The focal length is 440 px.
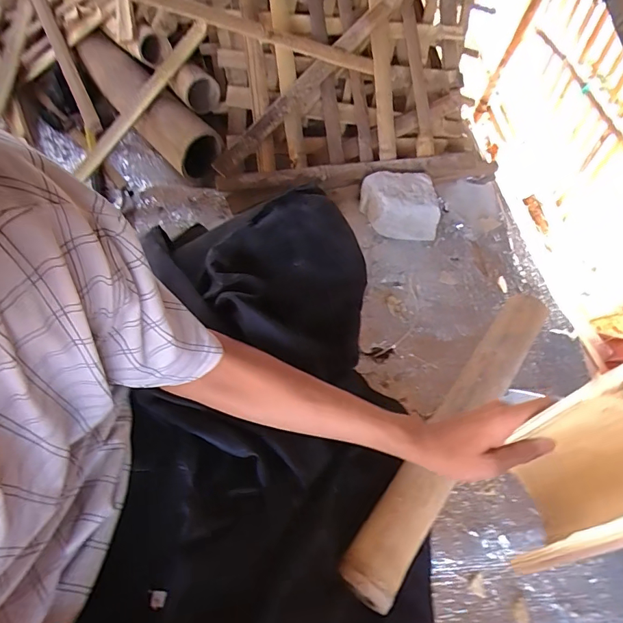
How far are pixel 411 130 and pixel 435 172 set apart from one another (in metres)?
0.110

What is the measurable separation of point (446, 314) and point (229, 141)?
517 millimetres

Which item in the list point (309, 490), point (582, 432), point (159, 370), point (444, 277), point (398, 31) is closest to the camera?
point (159, 370)

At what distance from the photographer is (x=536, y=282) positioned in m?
0.841

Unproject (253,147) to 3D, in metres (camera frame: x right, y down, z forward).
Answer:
(-0.112, -0.316, 0.844)

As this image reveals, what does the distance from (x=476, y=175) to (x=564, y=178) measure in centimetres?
111.2

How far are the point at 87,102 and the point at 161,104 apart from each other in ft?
0.558

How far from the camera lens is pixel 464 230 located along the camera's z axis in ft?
2.891

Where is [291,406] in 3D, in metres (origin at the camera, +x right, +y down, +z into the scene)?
(-0.022, 0.104, 0.481)

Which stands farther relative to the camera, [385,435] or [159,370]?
[385,435]

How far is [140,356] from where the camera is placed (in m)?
0.349

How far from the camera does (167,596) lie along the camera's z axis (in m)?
0.402

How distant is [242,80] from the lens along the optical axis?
2.786 feet

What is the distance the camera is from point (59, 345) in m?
0.260

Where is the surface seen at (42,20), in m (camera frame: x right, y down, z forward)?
(-0.527, -0.568, 0.856)

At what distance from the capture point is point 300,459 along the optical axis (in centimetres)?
51.6

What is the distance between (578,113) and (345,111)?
1.298m

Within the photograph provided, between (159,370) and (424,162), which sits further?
(424,162)

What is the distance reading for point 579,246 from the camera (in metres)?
1.683

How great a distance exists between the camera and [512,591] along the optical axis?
1.834 feet

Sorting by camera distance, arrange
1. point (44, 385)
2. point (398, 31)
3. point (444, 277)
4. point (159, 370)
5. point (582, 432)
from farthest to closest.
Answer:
point (398, 31), point (444, 277), point (582, 432), point (159, 370), point (44, 385)

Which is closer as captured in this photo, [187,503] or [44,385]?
[44,385]

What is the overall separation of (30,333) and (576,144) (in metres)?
2.035
